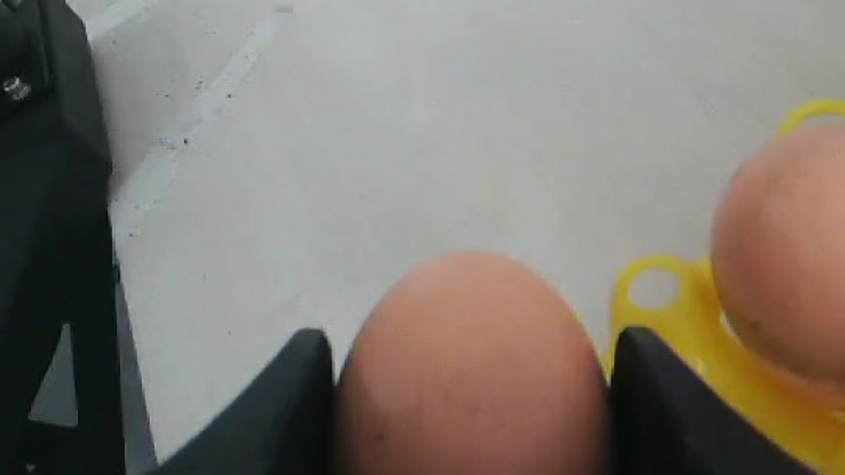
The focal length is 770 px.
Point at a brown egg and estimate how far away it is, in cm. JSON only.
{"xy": [471, 464], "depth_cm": 8.9}
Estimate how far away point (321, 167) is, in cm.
26.3
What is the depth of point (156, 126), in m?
0.306
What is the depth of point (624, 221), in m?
0.211
